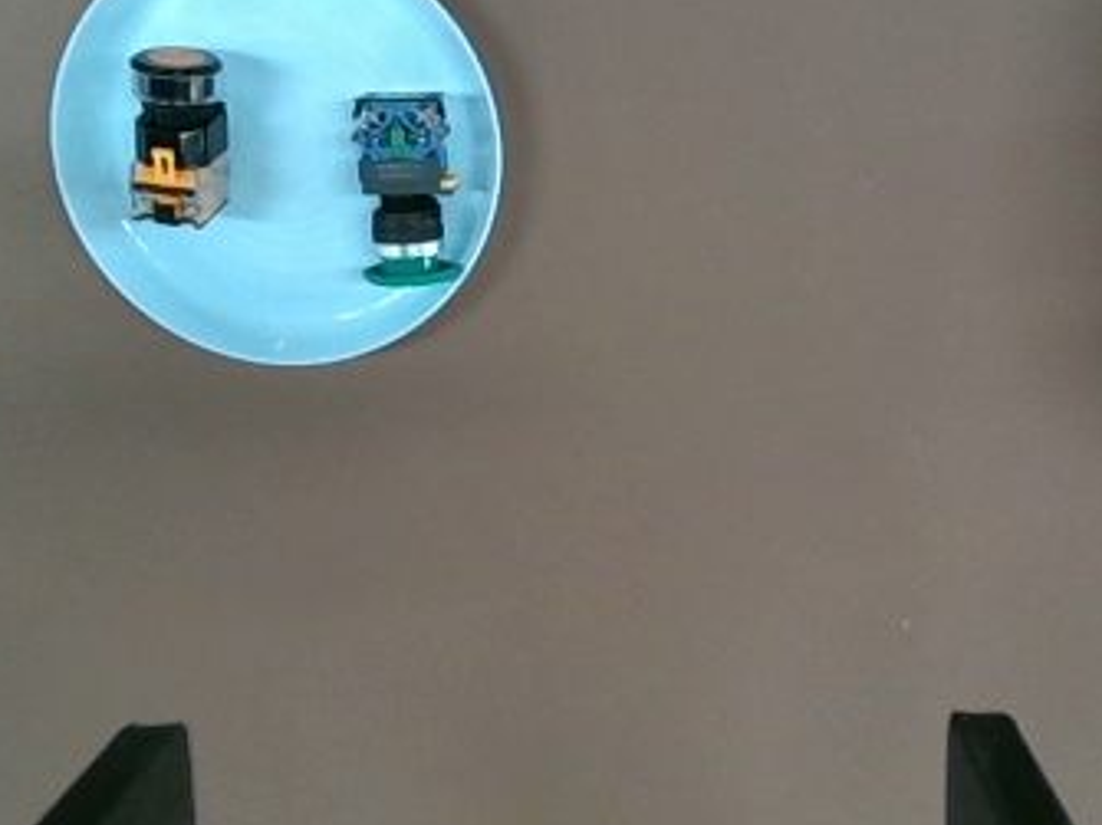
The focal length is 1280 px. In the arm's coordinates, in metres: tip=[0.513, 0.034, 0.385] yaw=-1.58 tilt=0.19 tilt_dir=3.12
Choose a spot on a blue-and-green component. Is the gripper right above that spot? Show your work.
Blue-and-green component: pixel (402, 129)
Where the gripper would land: (633, 155)
Error right in the picture ~ -0.091 m
Error up in the picture ~ 0.017 m
Picture right, in the arm's axes = (cos(yaw), sin(yaw)) = (cos(-1.58), sin(-1.58)) = (-0.009, -1.000)
Picture up, in the arm's axes = (-sin(yaw), cos(yaw)) = (1.000, -0.009)
Move = error right * picture right + error up * picture up = -0.091 * (-0.009, -1.000) + 0.017 * (1.000, -0.009) = (0.018, 0.091) m
Goal = tip + move = (0.513, 0.034) + (0.018, 0.091) = (0.531, 0.125) m
Length of the move = sqrt(0.018**2 + 0.091**2) = 0.093 m
Lined up (within 0.02 m)? 0.093 >= 0.02, so no
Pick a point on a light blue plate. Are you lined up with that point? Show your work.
Light blue plate: pixel (314, 24)
Where the gripper would land: (633, 155)
Error right in the picture ~ -0.131 m
Error up in the picture ~ 0.058 m
Picture right, in the arm's axes = (cos(yaw), sin(yaw)) = (cos(-1.58), sin(-1.58)) = (-0.009, -1.000)
Picture up, in the arm's axes = (-sin(yaw), cos(yaw)) = (1.000, -0.009)
Move = error right * picture right + error up * picture up = -0.131 * (-0.009, -1.000) + 0.058 * (1.000, -0.009) = (0.059, 0.130) m
Goal = tip + move = (0.513, 0.034) + (0.059, 0.130) = (0.572, 0.164) m
Length of the move = sqrt(0.059**2 + 0.130**2) = 0.143 m
Lined up (within 0.02 m)? 0.143 >= 0.02, so no
